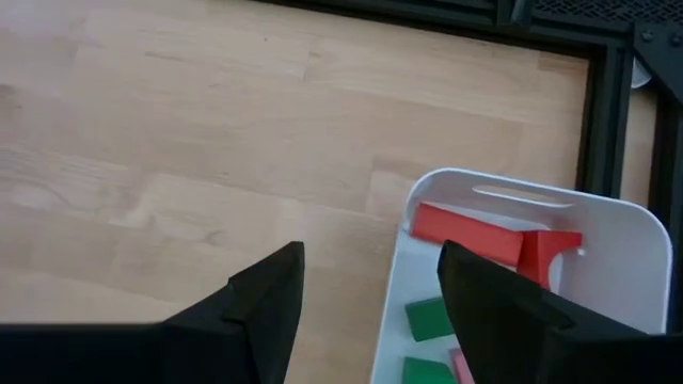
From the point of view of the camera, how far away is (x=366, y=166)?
0.889 feet

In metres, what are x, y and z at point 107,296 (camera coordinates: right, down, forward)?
(-0.182, 0.079, 0.262)

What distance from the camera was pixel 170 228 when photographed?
268mm

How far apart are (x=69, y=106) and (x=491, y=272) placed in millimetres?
344

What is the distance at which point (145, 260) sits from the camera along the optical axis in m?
0.265

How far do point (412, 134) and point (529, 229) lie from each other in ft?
0.370

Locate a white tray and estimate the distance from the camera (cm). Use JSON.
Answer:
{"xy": [629, 229], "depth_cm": 19.4}

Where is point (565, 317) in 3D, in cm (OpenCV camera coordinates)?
(4.0, 2.2, 6.1)

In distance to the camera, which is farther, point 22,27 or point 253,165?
point 22,27

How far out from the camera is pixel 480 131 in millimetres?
272

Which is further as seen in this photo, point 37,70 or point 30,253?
point 37,70

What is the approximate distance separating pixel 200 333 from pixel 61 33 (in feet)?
1.211

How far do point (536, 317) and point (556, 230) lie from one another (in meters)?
0.198

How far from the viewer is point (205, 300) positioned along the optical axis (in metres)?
0.066

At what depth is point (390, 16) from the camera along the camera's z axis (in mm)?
282

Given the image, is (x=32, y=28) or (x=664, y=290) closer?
(x=664, y=290)

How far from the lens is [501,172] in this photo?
0.267 metres

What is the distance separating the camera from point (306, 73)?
11.12 inches
